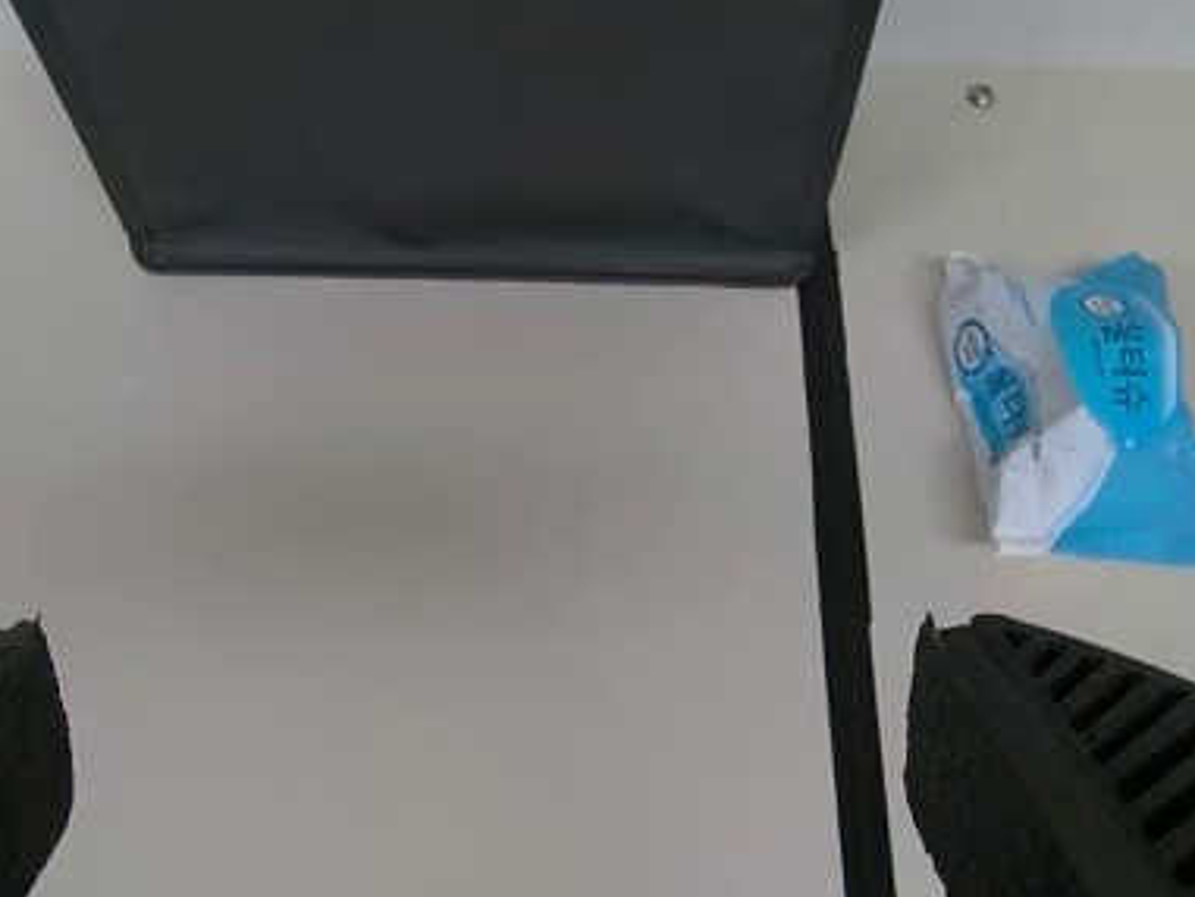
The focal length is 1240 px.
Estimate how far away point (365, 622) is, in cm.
47.1
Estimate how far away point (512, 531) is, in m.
0.488
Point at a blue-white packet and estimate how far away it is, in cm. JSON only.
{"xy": [1093, 459], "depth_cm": 45.0}
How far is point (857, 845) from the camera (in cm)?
43.5
